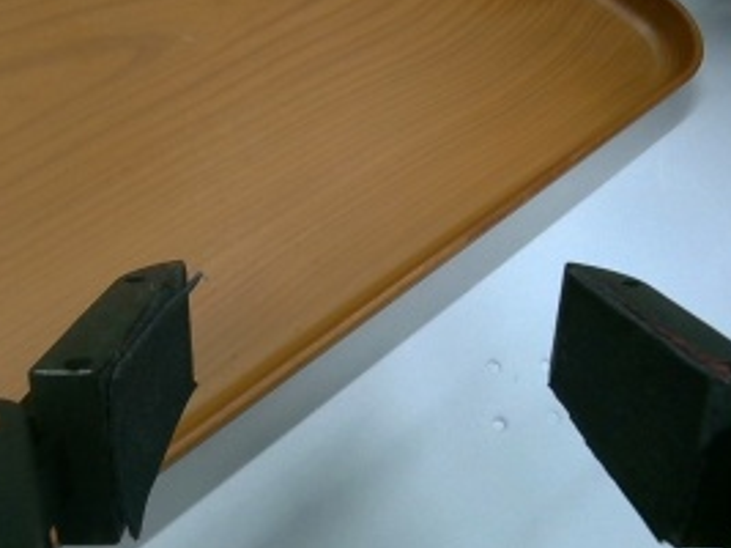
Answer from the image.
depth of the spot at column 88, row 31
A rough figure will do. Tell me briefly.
About 19 centimeters from the camera.
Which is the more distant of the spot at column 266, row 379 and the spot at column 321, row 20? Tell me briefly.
The spot at column 321, row 20 is more distant.
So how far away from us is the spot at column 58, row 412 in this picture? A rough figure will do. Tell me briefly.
Around 7 centimeters.
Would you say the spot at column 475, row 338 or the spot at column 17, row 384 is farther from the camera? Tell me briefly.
The spot at column 475, row 338 is further away.
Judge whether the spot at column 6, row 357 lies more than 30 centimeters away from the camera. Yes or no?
no
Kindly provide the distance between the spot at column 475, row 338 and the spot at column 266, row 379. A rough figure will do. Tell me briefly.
They're about 6 centimeters apart.
